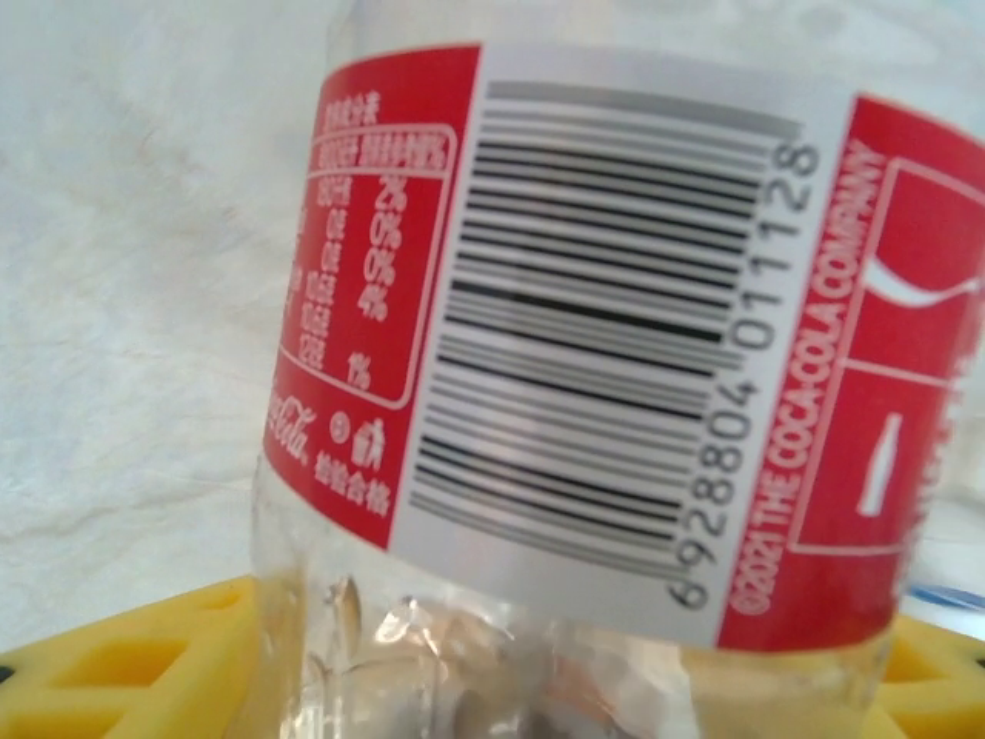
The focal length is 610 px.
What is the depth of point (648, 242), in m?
0.053
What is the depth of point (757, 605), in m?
0.055
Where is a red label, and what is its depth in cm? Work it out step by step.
Location: (890, 322)
Opposite edges: (806, 649), (941, 127)
Size in pixels = √((941 - 806)² + (649 - 127)²) = 539 px
Physical size ≈ 5.0 cm
Depth = focal length × physical size / size in pixels = 610 × 5.0 / 539 = 5.7 cm
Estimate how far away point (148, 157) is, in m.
0.163
